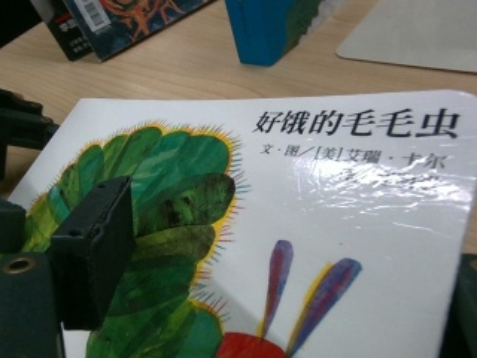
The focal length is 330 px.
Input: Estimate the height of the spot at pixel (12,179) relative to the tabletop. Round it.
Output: 0 cm
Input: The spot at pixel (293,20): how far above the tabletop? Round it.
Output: 2 cm
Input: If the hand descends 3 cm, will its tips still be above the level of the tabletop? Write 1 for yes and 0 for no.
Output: 1
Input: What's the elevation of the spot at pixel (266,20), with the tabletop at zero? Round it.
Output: 3 cm
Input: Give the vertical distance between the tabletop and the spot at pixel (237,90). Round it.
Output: 0 cm
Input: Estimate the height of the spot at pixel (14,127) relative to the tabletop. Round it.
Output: 4 cm
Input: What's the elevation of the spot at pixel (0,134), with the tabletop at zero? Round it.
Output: 4 cm
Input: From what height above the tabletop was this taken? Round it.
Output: 13 cm
